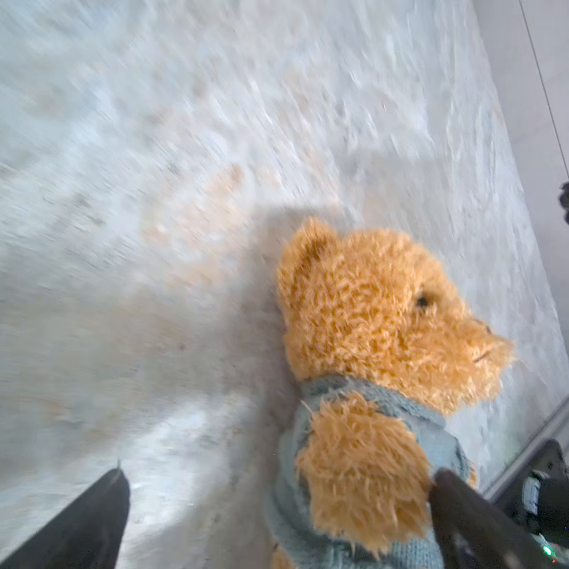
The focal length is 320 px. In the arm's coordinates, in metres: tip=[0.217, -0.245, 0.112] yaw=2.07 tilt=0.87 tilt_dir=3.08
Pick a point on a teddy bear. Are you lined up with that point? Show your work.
Teddy bear: pixel (392, 354)
Spot straight below the gripper: (173, 438)
Error right in the picture: about 0.087 m
Error up in the picture: about 0.041 m
Picture right, in the arm's axes = (cos(yaw), sin(yaw)) = (cos(2.07), sin(2.07)) = (-0.479, 0.878)
Picture up, in the arm's axes = (-sin(yaw), cos(yaw)) = (-0.878, -0.479)
Move = error right * picture right + error up * picture up = 0.087 * (-0.479, 0.878) + 0.041 * (-0.878, -0.479) = (-0.078, 0.057) m
Goal = tip + move = (0.217, -0.245) + (-0.078, 0.057) = (0.139, -0.188) m
Distance to move = sqrt((-0.078)^2 + 0.057^2) = 0.097 m
Lined up (within 0.02 m)? 0.097 >= 0.02, so no
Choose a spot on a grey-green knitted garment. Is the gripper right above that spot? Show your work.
Grey-green knitted garment: pixel (445, 453)
Spot straight below the gripper: (173, 438)
Error right in the picture: about 0.106 m
Error up in the picture: about -0.004 m
Picture right, in the arm's axes = (cos(yaw), sin(yaw)) = (cos(2.07), sin(2.07)) = (-0.479, 0.878)
Picture up, in the arm's axes = (-sin(yaw), cos(yaw)) = (-0.878, -0.479)
Move = error right * picture right + error up * picture up = 0.106 * (-0.479, 0.878) + (-0.004) * (-0.878, -0.479) = (-0.047, 0.095) m
Goal = tip + move = (0.217, -0.245) + (-0.047, 0.095) = (0.170, -0.150) m
Distance to move = sqrt((-0.047)^2 + 0.095^2) = 0.106 m
Lined up (within 0.02 m)? 0.106 >= 0.02, so no
